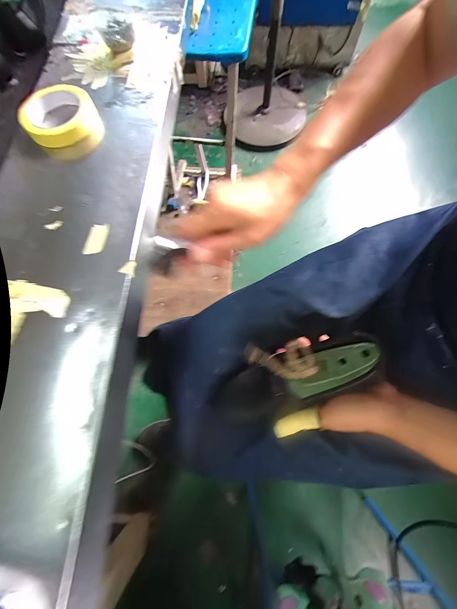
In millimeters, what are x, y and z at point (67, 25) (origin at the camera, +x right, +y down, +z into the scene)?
(-328, -570, 516)

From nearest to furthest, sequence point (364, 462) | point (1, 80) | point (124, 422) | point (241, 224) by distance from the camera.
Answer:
point (241, 224) → point (364, 462) → point (1, 80) → point (124, 422)

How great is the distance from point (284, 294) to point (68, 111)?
45.0cm

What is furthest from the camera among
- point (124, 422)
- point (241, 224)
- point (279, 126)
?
point (279, 126)

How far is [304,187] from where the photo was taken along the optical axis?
28.7 cm

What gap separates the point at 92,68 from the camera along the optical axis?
438mm

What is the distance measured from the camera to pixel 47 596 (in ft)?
0.764

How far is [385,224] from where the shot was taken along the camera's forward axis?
15.93 inches

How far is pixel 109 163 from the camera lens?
1.197 ft

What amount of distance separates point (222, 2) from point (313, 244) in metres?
0.814

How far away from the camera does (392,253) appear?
1.222ft

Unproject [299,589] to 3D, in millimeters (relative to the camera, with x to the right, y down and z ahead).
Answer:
(137, 551, 488)

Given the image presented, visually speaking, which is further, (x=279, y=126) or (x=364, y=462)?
(x=279, y=126)

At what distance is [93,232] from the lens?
330 mm

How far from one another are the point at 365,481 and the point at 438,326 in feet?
0.759

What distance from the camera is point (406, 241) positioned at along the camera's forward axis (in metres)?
0.366

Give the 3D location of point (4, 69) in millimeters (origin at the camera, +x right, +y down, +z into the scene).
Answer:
(-431, -452, 487)

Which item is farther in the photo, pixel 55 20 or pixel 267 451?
pixel 55 20

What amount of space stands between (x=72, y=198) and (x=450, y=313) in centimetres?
49.9

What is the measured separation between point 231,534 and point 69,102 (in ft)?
3.857

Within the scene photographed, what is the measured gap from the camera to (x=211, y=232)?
0.886ft

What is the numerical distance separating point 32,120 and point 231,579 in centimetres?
125.7

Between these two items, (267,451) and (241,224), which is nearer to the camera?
(241,224)
